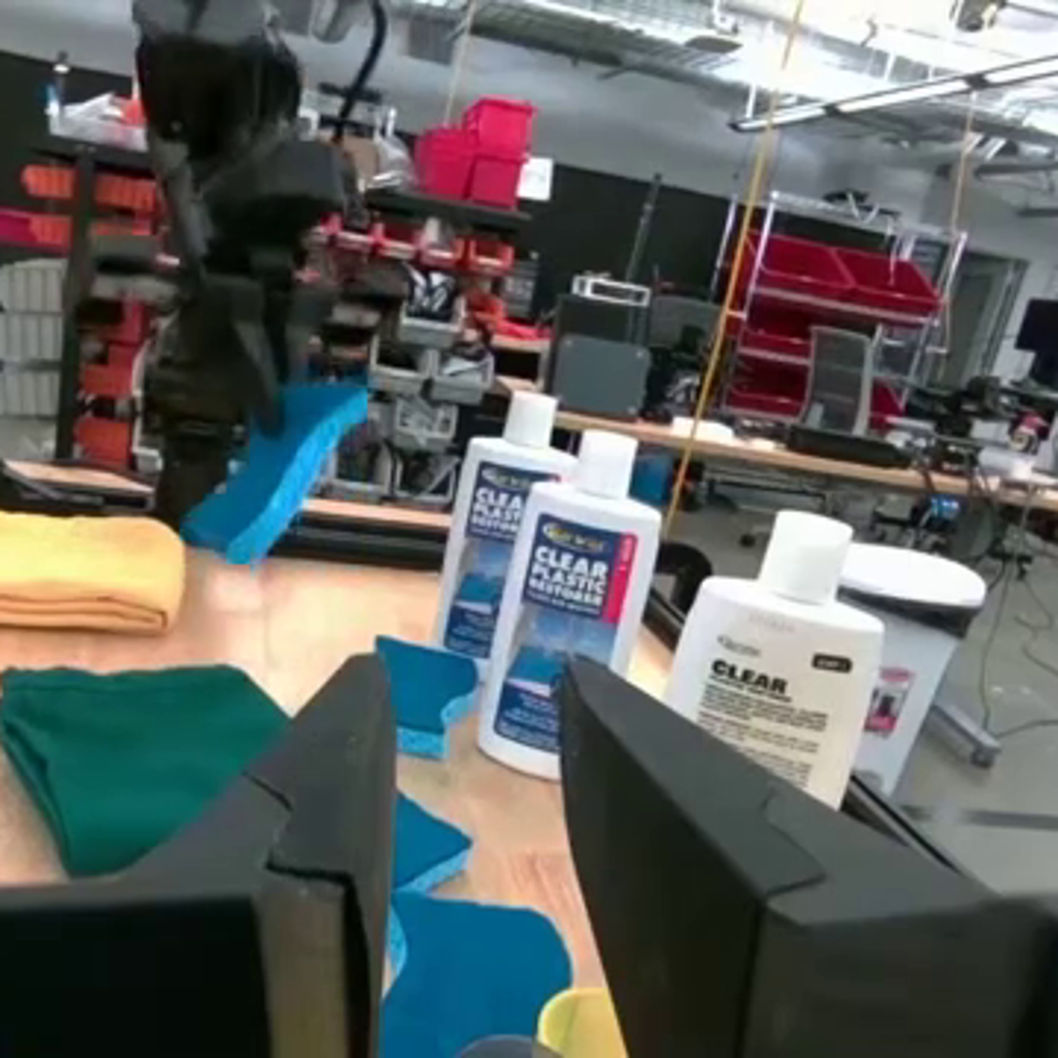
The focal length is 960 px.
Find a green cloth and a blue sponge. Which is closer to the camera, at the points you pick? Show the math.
Green cloth: at (127, 745), depth ≈ 41.8 cm
Blue sponge: at (245, 542), depth ≈ 47.7 cm
Comparison: 41.8 < 47.7
Answer: green cloth
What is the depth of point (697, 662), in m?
0.366
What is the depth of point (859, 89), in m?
4.816
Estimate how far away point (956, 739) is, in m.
2.772
